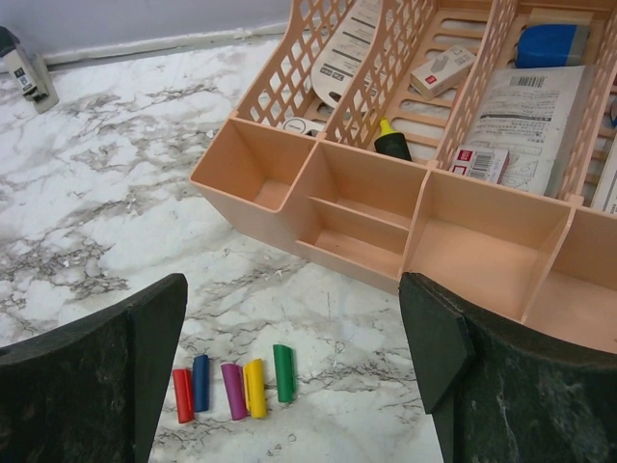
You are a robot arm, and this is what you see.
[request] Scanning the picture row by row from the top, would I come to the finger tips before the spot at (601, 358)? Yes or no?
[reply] Yes
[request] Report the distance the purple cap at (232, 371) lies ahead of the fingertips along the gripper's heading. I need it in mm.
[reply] 24 mm
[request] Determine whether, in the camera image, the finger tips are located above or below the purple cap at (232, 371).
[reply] Above
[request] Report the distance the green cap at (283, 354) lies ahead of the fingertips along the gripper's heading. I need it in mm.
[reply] 32 mm
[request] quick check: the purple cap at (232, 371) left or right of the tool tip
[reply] Left
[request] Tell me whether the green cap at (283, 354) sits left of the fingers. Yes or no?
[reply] Yes
